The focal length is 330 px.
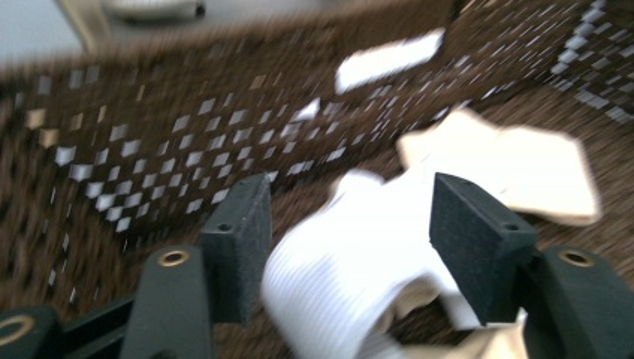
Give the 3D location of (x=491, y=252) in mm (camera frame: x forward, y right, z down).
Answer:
(74, 40, 17)

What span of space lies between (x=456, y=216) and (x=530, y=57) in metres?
0.241

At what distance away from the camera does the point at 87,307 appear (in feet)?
0.394

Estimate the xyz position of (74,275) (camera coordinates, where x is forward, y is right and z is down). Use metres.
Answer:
(0.120, -0.091, 0.036)

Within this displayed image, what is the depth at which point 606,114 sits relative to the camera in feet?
0.866

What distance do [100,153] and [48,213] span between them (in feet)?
0.128

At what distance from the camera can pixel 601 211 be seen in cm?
21.1

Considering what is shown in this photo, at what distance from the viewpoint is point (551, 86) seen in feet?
0.945

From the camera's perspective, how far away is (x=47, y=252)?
11.0cm

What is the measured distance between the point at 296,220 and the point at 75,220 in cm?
11.5

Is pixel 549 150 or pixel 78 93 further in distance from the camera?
pixel 549 150

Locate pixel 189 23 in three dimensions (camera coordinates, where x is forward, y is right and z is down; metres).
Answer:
(1.596, -0.635, -0.775)

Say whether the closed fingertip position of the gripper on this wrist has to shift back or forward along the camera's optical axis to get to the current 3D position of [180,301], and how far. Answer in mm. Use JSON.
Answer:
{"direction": "back", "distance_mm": 57}

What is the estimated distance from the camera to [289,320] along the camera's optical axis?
14.7cm

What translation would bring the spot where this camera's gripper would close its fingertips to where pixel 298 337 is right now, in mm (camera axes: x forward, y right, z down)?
(32, -18, 63)

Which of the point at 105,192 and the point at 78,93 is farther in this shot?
the point at 105,192

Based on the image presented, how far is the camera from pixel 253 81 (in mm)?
161

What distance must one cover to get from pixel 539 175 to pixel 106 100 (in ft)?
0.801

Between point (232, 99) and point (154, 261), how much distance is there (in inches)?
4.35

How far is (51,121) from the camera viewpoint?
131 millimetres

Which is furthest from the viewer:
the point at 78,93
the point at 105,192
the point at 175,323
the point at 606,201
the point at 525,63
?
the point at 525,63

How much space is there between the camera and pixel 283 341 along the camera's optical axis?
0.166 metres

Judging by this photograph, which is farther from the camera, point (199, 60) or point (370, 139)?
point (370, 139)

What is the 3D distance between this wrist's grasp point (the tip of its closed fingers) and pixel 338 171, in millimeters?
121

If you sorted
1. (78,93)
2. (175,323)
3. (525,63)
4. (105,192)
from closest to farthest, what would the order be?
(175,323)
(78,93)
(105,192)
(525,63)

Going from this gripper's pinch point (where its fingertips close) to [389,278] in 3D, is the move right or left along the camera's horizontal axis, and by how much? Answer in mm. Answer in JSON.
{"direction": "right", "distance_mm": 22}

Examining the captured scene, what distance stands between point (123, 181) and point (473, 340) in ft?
0.635
